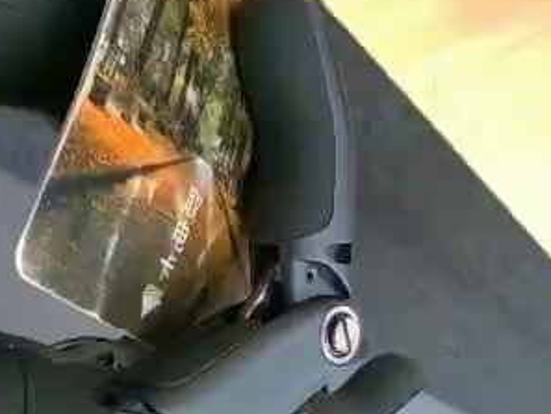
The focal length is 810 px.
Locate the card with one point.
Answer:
(171, 88)

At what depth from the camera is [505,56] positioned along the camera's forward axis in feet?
1.01

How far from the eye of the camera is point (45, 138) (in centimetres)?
156.8

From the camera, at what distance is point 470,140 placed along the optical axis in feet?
1.15

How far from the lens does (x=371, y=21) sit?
28.9cm

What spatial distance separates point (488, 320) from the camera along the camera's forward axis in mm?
2389

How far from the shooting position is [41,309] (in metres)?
2.20

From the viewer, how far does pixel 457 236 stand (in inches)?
76.70

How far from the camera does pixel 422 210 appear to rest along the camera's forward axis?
184.1 centimetres
